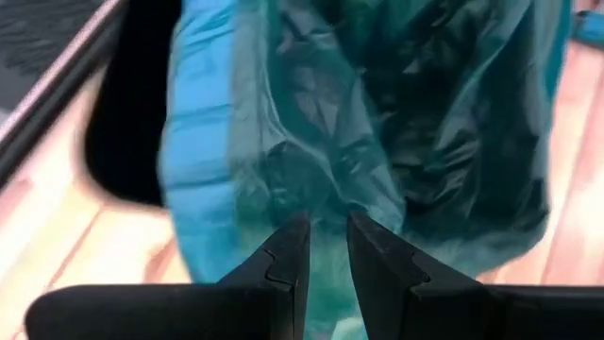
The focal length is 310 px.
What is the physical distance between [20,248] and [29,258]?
0.014 meters

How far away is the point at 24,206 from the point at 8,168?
4.4cm

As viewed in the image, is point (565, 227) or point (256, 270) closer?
point (256, 270)

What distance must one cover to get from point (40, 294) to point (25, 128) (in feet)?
0.572

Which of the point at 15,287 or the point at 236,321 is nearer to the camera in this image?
the point at 236,321

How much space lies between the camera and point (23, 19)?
57.1cm

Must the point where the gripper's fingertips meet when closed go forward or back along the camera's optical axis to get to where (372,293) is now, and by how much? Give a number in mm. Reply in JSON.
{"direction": "back", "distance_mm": 31}

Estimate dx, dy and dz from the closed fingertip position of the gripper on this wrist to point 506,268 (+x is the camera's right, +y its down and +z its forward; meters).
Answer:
(0.230, 0.094, 0.250)

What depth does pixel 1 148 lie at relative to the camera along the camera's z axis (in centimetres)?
31.8

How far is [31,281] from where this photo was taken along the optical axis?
0.996ft

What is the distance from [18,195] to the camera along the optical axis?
0.320 m

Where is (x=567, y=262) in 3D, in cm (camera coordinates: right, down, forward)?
(32.3, 10.9, 37.1)

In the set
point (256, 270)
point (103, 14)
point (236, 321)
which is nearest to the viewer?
point (236, 321)

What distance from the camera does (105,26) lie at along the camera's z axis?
1.182ft

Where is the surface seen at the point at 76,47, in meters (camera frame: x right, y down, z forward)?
(-0.264, -0.145, 0.351)

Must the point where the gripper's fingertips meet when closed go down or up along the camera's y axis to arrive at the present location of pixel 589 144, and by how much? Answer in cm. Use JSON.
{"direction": "up", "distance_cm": 5.7}

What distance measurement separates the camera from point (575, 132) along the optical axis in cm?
41.2

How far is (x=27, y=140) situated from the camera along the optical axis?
326mm

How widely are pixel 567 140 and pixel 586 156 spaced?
3.2cm

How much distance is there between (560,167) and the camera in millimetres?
398

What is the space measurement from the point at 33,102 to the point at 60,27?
356 millimetres

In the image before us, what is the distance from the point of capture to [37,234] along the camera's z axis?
0.313 m

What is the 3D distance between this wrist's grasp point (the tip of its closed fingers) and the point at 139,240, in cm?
28.8

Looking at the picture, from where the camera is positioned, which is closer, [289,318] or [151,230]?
[289,318]

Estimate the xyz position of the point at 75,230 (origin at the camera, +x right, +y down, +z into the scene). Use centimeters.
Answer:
(-24.0, 6.1, 31.8)

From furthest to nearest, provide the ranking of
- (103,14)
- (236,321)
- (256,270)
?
1. (103,14)
2. (256,270)
3. (236,321)

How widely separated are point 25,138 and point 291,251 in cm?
39.2
